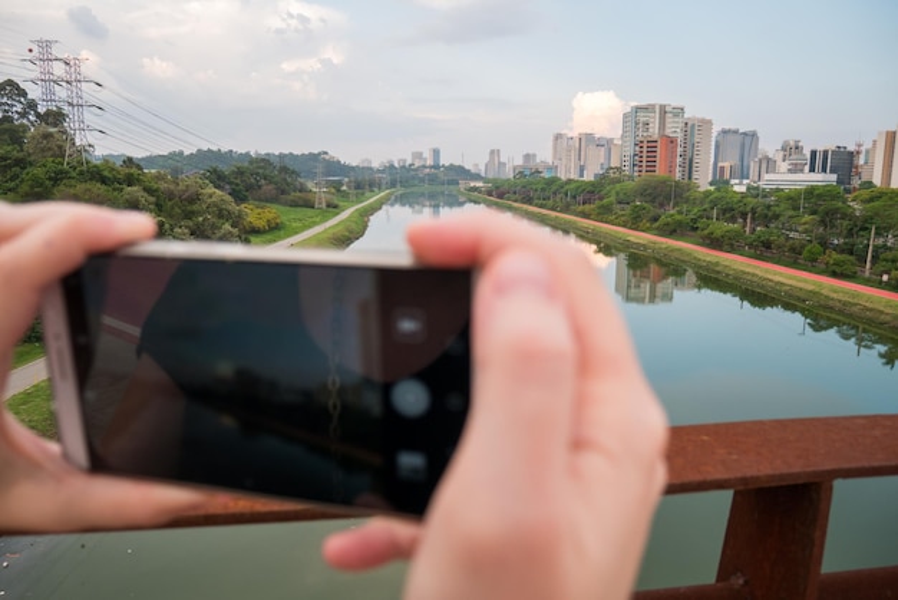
will need to grip the smartphone near (261,371), how wide is it
Reply in plain English. 0.074 m, roughly.
How much distance separates the camera from the smartphone near (261,371)? Reply in plain English. Roughly 0.253 m.
